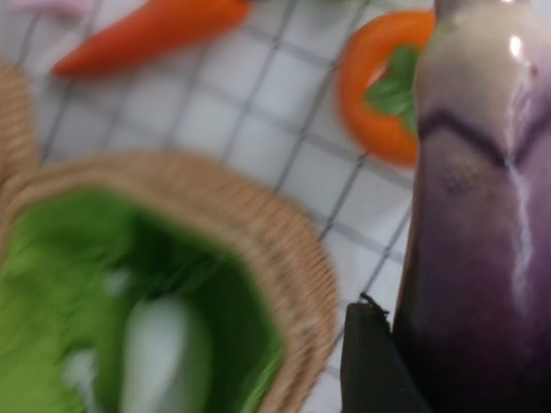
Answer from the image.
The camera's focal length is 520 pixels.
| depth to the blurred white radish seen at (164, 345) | 30 cm. |
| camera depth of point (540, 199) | 8 cm. |
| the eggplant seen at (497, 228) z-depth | 9 cm. |
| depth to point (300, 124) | 34 cm. |
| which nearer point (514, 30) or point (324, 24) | Point (514, 30). |
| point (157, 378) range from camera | 29 cm. |
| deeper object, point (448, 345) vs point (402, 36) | Point (402, 36). |
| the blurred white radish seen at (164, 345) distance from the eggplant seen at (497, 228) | 24 cm. |
